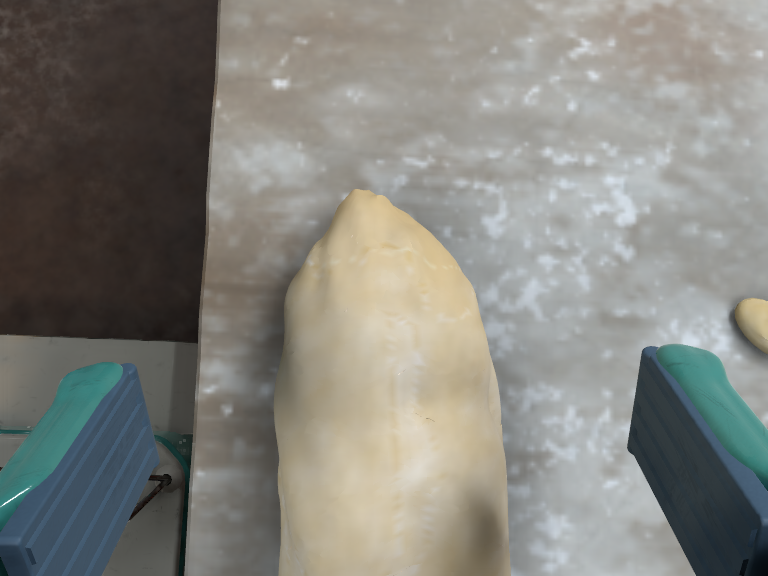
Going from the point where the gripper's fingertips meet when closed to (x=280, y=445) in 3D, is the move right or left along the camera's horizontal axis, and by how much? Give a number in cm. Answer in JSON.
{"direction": "left", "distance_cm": 2.6}

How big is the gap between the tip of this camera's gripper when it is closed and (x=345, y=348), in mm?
26

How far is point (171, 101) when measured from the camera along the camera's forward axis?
955 mm

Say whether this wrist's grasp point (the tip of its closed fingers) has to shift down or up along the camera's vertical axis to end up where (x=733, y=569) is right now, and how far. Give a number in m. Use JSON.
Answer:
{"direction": "down", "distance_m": 0.017}

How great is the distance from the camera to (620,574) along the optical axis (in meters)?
0.191

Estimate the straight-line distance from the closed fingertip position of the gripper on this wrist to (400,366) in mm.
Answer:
24

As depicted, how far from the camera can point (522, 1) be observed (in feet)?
0.704

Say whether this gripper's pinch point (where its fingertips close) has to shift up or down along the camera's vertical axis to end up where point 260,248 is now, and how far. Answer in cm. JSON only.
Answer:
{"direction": "up", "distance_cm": 3.5}

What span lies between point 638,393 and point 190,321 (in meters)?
0.843

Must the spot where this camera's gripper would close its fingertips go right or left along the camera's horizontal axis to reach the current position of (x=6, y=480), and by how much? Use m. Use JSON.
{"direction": "left", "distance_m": 0.058}

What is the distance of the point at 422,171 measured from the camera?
206mm

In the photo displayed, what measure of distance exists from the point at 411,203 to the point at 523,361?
0.058 metres

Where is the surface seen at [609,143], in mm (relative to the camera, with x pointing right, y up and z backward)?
(70, 45, -209)

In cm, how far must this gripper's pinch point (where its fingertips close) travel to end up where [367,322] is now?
2.8

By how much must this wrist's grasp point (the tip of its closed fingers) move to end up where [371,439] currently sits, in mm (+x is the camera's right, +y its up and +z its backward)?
(-4, -11, -18)

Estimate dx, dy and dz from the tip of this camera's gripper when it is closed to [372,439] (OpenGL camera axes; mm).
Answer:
(-4, -11, -18)

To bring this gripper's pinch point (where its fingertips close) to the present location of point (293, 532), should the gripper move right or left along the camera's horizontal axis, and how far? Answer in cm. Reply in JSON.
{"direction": "left", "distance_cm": 2.3}

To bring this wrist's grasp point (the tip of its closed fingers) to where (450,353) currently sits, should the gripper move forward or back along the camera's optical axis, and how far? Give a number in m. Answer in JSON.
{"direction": "forward", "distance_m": 0.028}

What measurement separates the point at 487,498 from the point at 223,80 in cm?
14.4

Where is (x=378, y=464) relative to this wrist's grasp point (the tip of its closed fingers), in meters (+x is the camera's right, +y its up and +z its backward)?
(-0.002, -0.017, -0.018)
